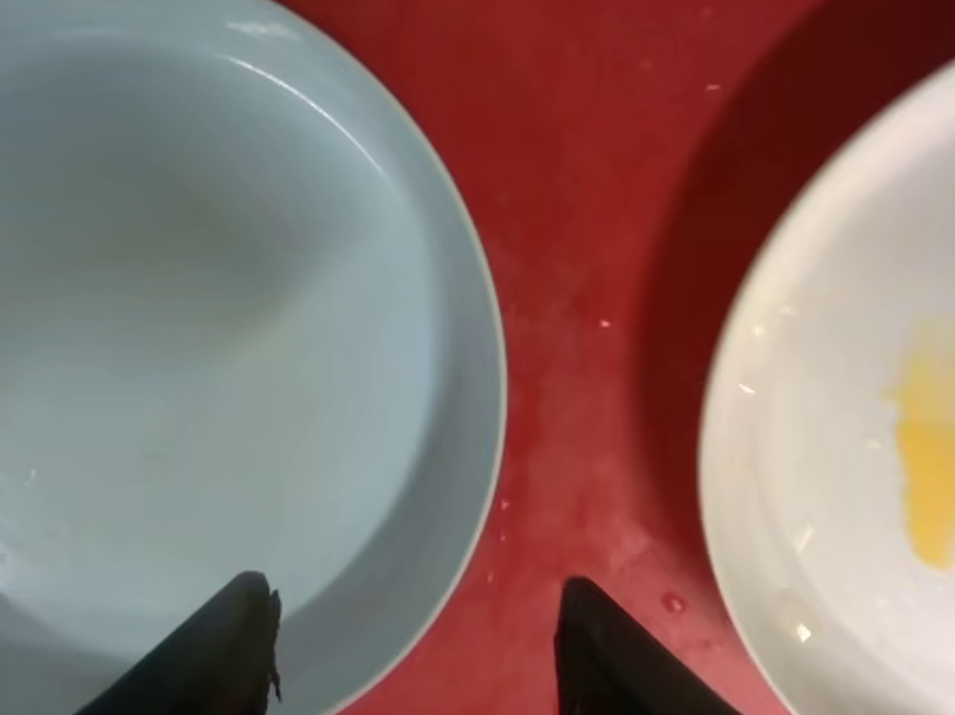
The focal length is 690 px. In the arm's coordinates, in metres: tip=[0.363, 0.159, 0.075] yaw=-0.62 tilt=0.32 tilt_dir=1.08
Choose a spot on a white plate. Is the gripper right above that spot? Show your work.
White plate: at (936, 232)
Going straight down, the gripper lands at: (424, 463)
Offset right in the image ~ 0.115 m
Offset up in the image ~ 0.056 m
Image right, in the arm's axes = (cos(yaw), sin(yaw)) = (cos(-0.62), sin(-0.62)) = (0.814, -0.581)
Image up, in the arm's axes = (-sin(yaw), cos(yaw)) = (0.581, 0.814)
Move = offset right * image right + offset up * image up = 0.115 * (0.814, -0.581) + 0.056 * (0.581, 0.814) = (0.126, -0.021) m
New position = tip + move = (0.363, 0.159) + (0.126, -0.021) = (0.489, 0.138) m
Distance to move = sqrt(0.126**2 + (-0.021)**2) = 0.128 m
Lined up (within 0.02 m)? 0.128 >= 0.02, so no
